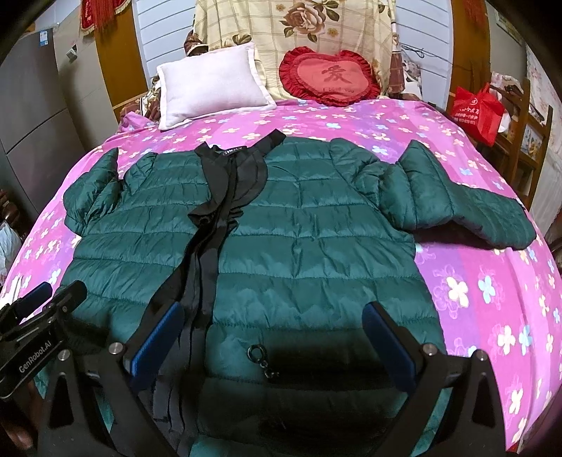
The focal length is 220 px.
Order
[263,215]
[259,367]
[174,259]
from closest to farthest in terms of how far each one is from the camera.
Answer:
[259,367]
[174,259]
[263,215]

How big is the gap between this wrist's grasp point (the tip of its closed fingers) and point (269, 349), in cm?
4.2

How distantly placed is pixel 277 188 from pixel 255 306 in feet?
0.531

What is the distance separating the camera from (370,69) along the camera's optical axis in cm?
68.7

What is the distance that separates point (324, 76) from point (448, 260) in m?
0.868

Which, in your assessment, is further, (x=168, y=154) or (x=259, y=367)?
(x=168, y=154)

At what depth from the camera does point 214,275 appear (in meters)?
0.183

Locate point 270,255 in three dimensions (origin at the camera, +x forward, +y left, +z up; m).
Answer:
(0.195, 0.001, -0.014)

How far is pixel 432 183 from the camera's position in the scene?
0.594ft

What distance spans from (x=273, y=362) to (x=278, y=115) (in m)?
0.609

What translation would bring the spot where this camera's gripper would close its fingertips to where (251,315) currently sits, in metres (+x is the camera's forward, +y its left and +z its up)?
(0.028, 0.016, -0.021)

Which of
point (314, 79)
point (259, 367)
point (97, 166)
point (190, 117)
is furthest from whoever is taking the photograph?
point (314, 79)

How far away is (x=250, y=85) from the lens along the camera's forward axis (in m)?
0.621

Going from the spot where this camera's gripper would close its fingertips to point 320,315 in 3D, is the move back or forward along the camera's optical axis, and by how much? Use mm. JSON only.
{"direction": "forward", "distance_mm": 23}

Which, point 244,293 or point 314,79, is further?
point 314,79

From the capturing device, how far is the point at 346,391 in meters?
0.112

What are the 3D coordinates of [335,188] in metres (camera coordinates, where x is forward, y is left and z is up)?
(0.257, -0.081, 0.066)

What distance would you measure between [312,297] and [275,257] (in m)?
0.052

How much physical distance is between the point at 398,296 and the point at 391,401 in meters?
0.087

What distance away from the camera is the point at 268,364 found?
0.131 m

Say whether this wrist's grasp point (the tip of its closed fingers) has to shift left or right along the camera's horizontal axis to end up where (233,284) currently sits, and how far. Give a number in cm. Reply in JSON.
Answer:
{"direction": "left", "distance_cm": 3.3}

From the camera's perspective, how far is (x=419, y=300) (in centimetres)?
14.8

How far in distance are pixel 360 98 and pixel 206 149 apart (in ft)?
2.424

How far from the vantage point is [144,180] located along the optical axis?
0.325m

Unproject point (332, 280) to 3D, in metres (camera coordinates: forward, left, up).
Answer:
(0.173, -0.051, -0.034)

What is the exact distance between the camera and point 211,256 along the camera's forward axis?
194 millimetres

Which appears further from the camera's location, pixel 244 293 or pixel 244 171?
pixel 244 171
